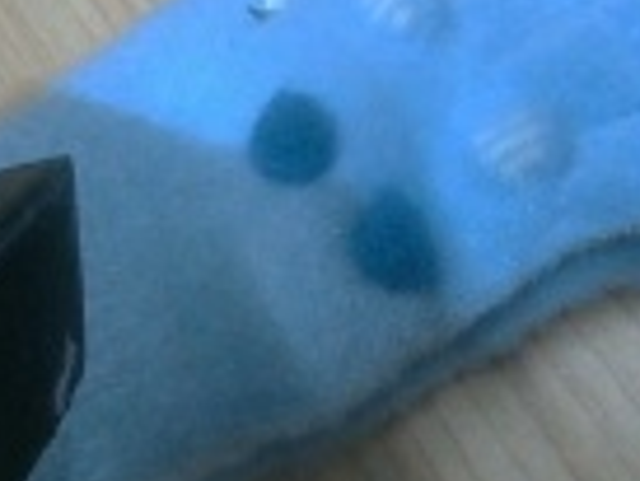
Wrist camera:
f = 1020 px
Q1. From the camera, how far is pixel (x=277, y=389) (cm)? Return JSON.
A1. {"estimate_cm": 13.3}

Q2. From the camera, how far is pixel (x=128, y=338) (cm)? Return JSON.
A2. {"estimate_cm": 13.5}

Q3. From the camera, how far is pixel (x=16, y=263) (cm)? Return JSON.
A3. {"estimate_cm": 8.5}

Q4. From the camera, how far is pixel (x=282, y=221) (cm)? Return JSON.
A4. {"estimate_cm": 14.0}

